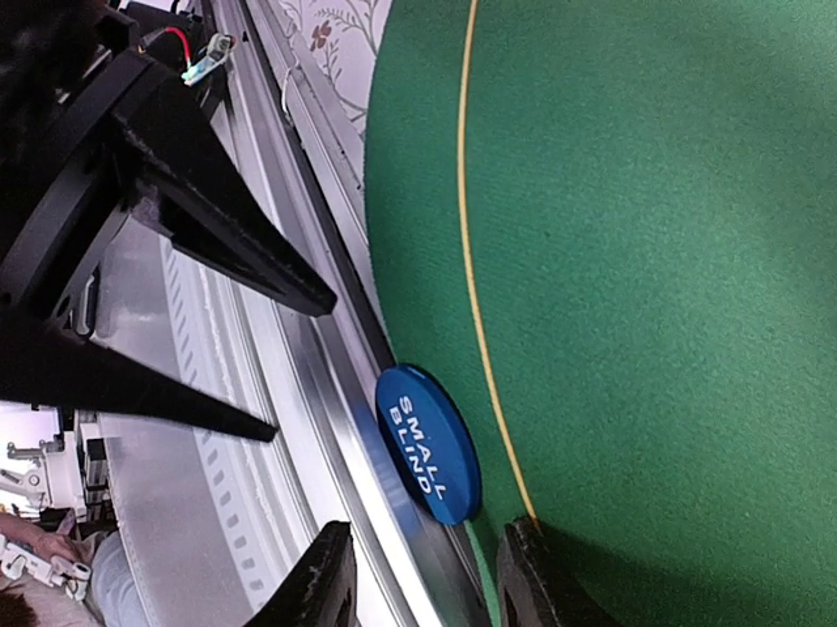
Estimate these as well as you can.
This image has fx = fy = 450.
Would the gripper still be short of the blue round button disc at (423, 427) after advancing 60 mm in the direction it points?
no
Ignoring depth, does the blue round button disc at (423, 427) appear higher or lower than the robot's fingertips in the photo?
higher
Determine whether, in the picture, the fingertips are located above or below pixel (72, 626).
above
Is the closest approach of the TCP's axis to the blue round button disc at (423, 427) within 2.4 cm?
yes
